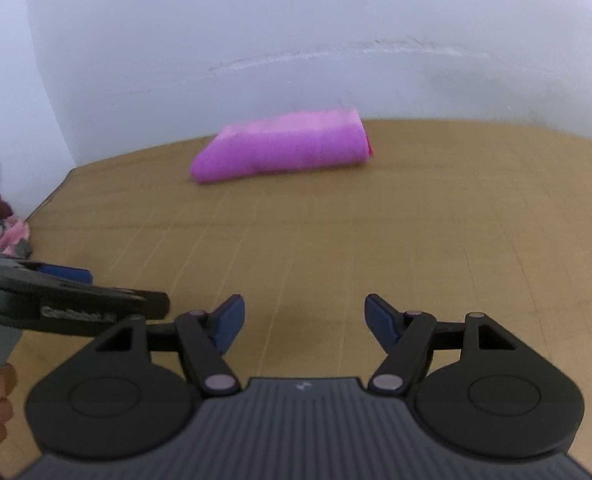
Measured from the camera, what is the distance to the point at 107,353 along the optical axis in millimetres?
64

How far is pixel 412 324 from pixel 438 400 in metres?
0.04

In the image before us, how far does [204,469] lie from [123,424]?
2.1cm

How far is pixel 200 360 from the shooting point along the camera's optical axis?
2.68 inches

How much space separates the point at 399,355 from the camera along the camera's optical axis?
2.74 inches

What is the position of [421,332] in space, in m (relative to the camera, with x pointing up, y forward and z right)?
(-0.030, 0.083, 0.040)

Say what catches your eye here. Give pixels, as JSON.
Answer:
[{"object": "desk", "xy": [339, 232]}]

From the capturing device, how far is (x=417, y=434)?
0.04 metres

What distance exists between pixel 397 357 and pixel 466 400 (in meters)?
0.02

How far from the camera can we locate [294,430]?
0.04 m

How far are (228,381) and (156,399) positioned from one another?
0.02 m

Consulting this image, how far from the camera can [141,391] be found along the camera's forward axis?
0.170 feet

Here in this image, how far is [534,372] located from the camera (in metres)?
0.05

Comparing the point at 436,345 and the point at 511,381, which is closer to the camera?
the point at 511,381

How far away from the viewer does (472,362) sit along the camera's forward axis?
59 mm

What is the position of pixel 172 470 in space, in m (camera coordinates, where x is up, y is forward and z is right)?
(-0.038, 0.033, -0.021)

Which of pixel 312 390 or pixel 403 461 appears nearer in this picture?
pixel 403 461

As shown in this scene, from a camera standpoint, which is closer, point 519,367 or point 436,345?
point 519,367
